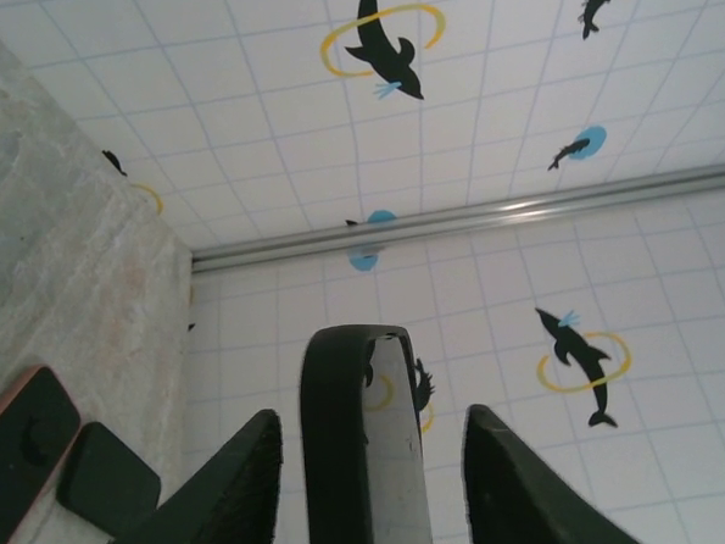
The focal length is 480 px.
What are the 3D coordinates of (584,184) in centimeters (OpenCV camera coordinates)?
(35.7, -14.0, 76.0)

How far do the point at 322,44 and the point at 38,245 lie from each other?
1.068 feet

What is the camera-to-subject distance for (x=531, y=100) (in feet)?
1.914

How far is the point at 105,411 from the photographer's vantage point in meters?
0.472

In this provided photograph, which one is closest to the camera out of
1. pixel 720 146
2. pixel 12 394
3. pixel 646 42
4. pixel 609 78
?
pixel 12 394

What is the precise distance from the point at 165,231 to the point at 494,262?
496 millimetres

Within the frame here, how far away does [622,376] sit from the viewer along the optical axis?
2.191ft

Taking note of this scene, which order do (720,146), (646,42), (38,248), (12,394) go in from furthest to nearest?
1. (720,146)
2. (646,42)
3. (38,248)
4. (12,394)

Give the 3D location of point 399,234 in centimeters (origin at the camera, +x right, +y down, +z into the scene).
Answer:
(5.9, -6.0, 77.4)

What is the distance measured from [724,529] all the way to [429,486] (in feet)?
1.186

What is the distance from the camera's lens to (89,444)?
1.385ft

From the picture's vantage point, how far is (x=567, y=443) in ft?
2.099

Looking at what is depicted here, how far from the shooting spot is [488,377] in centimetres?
68.7

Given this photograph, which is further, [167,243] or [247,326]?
[247,326]

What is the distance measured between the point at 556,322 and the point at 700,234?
0.920 ft

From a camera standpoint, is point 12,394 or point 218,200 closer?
point 12,394

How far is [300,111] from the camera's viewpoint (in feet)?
1.825

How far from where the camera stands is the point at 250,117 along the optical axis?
21.84 inches

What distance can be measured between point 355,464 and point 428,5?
472 mm

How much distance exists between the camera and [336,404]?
3.66 inches

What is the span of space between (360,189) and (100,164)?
1.103 feet

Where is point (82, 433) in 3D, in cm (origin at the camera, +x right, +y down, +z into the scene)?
(-25.0, 14.4, 42.4)

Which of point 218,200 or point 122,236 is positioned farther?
point 218,200
